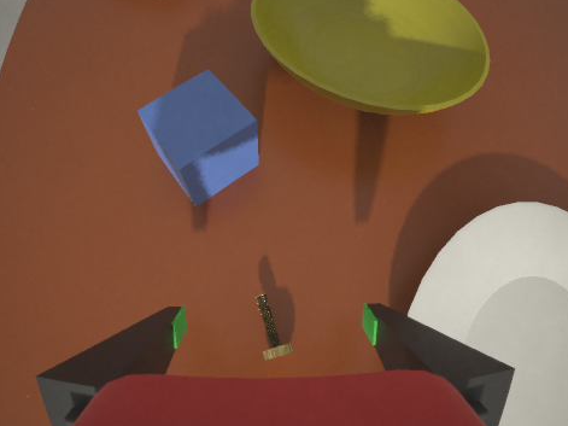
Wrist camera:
[INFO] end effector centering move for the bowl at [370, 35]: right 7.4 cm, then up 16.7 cm
[INFO] end effector centering move for the plate at [548, 330]: right 16.5 cm, then down 2.8 cm
[INFO] end effector centering move for the cube at [203, 135]: left 3.3 cm, then up 7.9 cm
[INFO] end effector centering move for the bolt: left 0.1 cm, then down 1.2 cm
[INFO] end effector centering move for the spot at [188, 290]: left 4.4 cm, then up 0.2 cm
